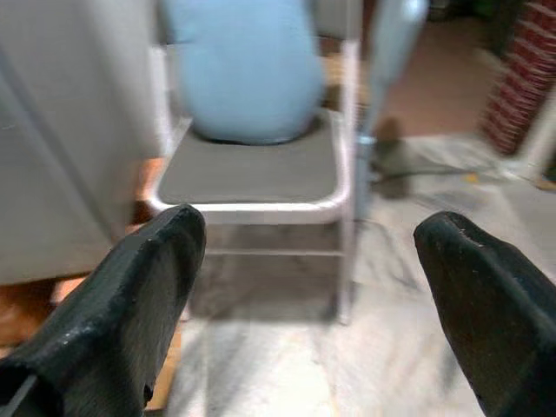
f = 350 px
(1) Under 39 centimeters from the camera, the spot at pixel (x=321, y=175)? (Y/N)
Solution: N
(2) How far does the camera sit from the spot at pixel (x=437, y=242)? Answer in centimeters.
Solution: 9.1 centimeters
(3) Which of these is closer to the viewer: the spot at pixel (x=352, y=388) or the spot at pixel (x=440, y=254)?
Solution: the spot at pixel (x=440, y=254)
(4) Which sits closer to the camera, the spot at pixel (x=334, y=287) or the spot at pixel (x=482, y=231), in this frame?
Solution: the spot at pixel (x=482, y=231)
(5) please estimate depth for the spot at pixel (x=318, y=268)
Answer in centimeters.
Solution: 97.8 centimeters
